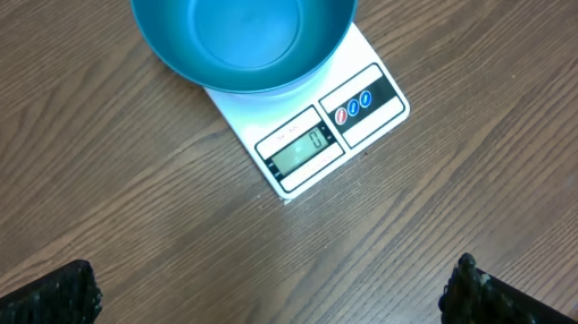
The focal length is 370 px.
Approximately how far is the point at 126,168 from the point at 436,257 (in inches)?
12.28

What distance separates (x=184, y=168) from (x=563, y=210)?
0.379 m

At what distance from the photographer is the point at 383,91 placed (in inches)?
13.81

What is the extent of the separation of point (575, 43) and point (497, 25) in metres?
0.084

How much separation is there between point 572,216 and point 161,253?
16.01 inches

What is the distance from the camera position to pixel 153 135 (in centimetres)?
35.2

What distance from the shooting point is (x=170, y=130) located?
0.353 m

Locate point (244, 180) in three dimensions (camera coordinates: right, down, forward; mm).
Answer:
(-43, 18, 355)

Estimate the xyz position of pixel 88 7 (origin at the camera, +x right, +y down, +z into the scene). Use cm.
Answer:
(-20.1, -15.5, 35.6)

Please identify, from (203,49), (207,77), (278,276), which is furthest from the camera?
(278,276)

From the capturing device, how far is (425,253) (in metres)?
0.364

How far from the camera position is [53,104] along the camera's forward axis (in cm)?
34.7

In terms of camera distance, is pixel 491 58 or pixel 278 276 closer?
pixel 278 276

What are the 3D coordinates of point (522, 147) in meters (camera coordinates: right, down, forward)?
(0.236, -0.015, 0.376)

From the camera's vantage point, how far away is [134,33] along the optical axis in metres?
0.357

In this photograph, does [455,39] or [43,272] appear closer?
[43,272]

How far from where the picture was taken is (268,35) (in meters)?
0.337

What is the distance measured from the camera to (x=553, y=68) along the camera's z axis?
0.384 meters

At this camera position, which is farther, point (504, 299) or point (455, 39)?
point (455, 39)

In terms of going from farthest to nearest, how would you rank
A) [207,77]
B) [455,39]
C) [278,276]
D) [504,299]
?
[455,39], [278,276], [207,77], [504,299]

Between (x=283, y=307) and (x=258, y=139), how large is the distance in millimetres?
160

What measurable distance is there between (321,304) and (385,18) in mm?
291

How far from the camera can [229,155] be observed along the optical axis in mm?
356
